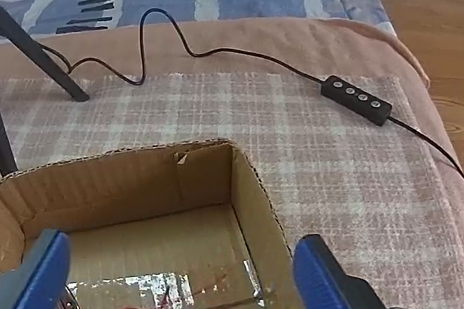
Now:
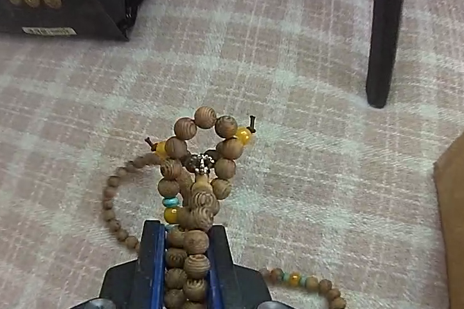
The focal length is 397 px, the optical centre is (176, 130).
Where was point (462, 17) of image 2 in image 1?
[104, 119]
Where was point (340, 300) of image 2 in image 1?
out of view
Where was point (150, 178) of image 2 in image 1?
out of view
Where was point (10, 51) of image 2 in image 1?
out of view
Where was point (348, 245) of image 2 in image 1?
out of view
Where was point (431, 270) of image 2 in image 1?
hidden
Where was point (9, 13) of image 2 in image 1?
out of view
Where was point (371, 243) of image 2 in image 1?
out of view
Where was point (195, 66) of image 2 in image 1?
out of view
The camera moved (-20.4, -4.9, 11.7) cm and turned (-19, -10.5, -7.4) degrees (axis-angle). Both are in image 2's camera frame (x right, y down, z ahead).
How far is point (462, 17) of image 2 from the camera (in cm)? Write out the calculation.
Same point in image 1: (104, 119)
Lens distortion: too large to triangulate
Depth ≈ 22.9 cm
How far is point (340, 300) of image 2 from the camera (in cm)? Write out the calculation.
Same point in image 1: out of view, so can't triangulate
Depth ≈ 16.2 cm
